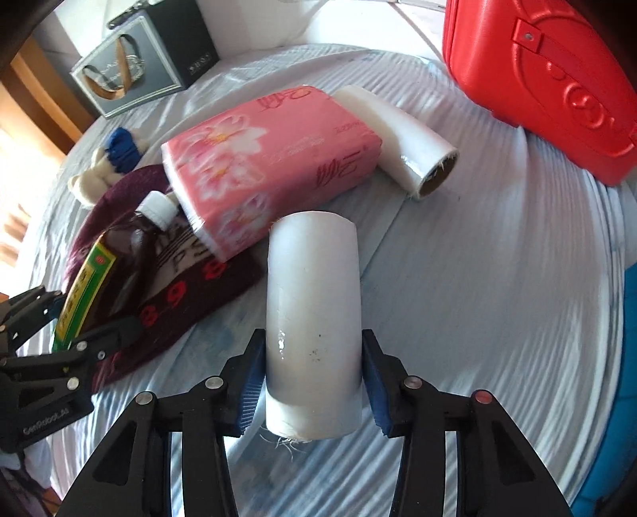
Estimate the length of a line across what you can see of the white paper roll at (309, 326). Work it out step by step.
True size ≈ 4.1 cm
Endpoints: (266, 326), (361, 326)
Size in pixels = 361 − 266 = 95 px
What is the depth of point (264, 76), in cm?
24.9
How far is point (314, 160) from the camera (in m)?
0.110
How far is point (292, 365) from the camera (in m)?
0.090
